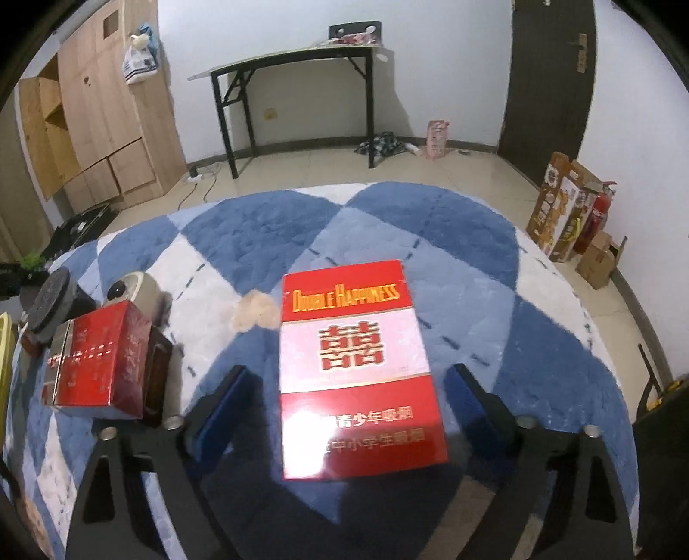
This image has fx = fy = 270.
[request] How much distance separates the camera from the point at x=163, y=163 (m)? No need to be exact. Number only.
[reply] 1.3
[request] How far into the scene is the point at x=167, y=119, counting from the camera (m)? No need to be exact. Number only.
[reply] 1.2
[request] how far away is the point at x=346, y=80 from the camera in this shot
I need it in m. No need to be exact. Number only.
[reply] 1.3
